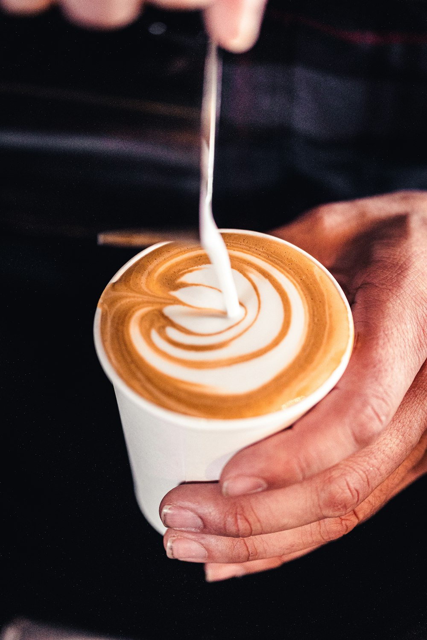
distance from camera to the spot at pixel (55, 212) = 20.0 cm
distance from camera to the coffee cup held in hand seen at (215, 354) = 21.3 cm
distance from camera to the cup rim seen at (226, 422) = 19.4 cm
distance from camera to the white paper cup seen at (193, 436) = 20.1 cm
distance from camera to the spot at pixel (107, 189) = 19.2 cm
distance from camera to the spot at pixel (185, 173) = 18.4 cm
